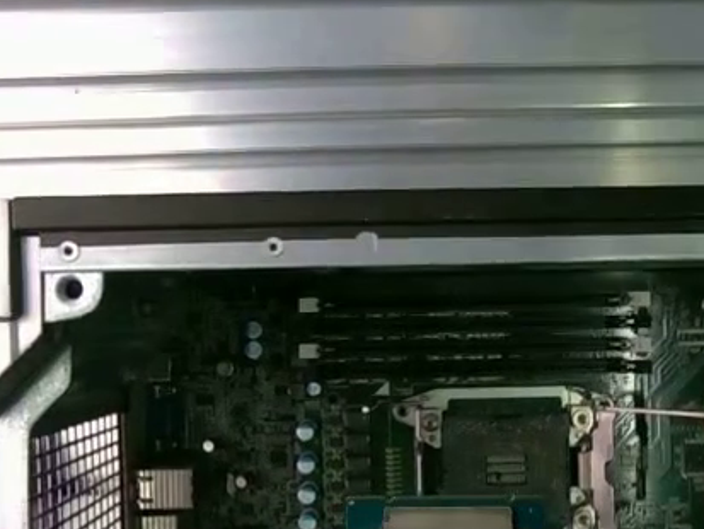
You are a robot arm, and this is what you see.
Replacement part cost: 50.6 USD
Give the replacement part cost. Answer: 50.6 USD
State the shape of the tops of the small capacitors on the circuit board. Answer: Round
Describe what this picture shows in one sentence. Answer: A view from above into an open metal computer case, with a dark motherboard, an open processor socket, memory slots and a processor chip partly visible at the bottom edge.
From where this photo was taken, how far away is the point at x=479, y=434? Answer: 30.4 centimeters.
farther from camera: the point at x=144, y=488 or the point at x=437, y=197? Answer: The point at x=144, y=488.
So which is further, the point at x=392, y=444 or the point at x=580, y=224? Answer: The point at x=392, y=444.
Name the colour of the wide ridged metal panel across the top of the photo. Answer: Silver-grey
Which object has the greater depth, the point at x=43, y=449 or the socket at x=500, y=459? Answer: The socket at x=500, y=459.
